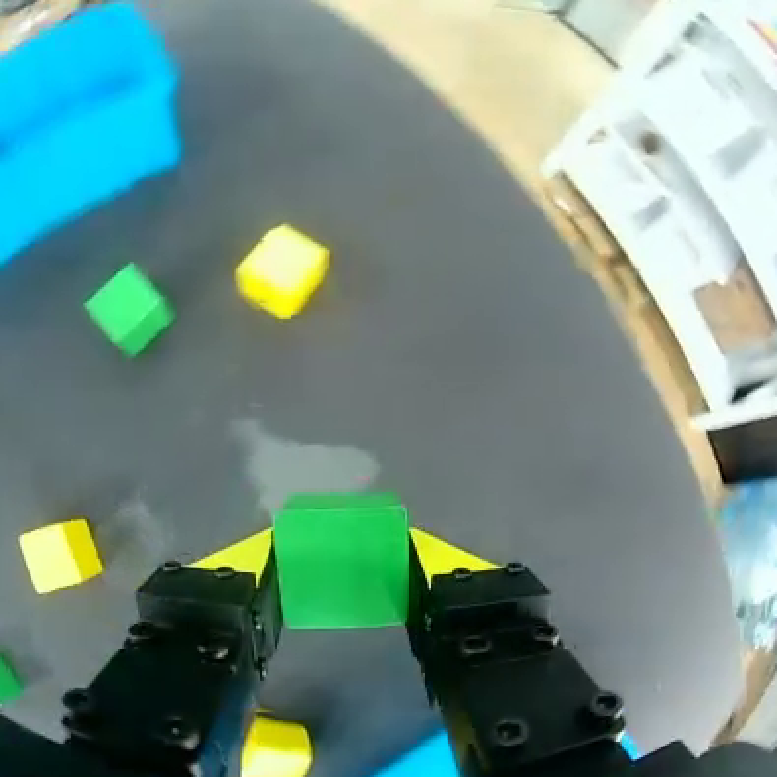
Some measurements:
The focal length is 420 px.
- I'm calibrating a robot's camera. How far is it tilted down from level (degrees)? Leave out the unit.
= 72
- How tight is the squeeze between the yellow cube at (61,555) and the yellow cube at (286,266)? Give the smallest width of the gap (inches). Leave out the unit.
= 5.8
